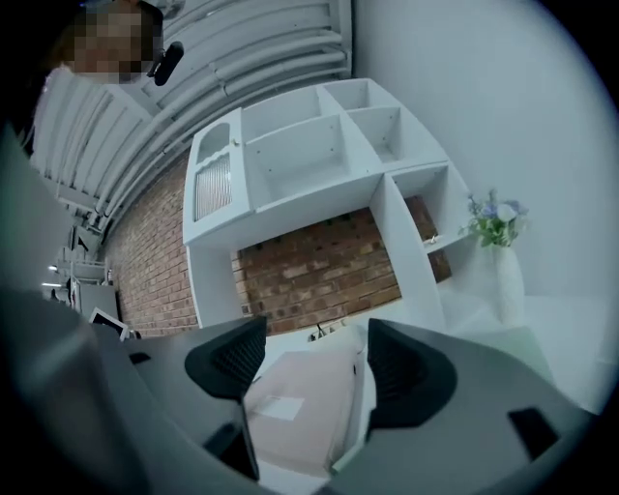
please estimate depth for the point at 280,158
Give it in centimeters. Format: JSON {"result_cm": 59.4}
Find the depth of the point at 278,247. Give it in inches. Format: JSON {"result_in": 28.0}
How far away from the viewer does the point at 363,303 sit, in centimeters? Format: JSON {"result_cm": 61.1}
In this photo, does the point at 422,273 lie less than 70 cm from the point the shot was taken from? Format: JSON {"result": true}
